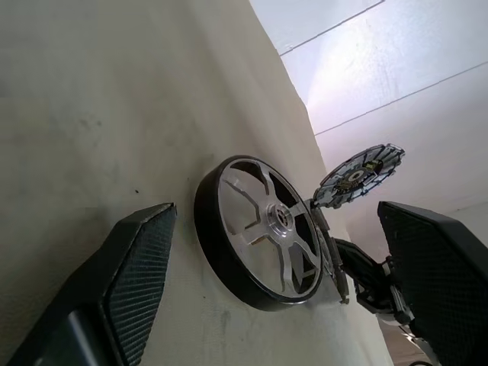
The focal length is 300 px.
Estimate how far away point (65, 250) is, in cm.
8.1
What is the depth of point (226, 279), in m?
0.134
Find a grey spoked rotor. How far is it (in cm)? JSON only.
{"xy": [349, 182], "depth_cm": 28.8}
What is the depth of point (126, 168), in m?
0.115
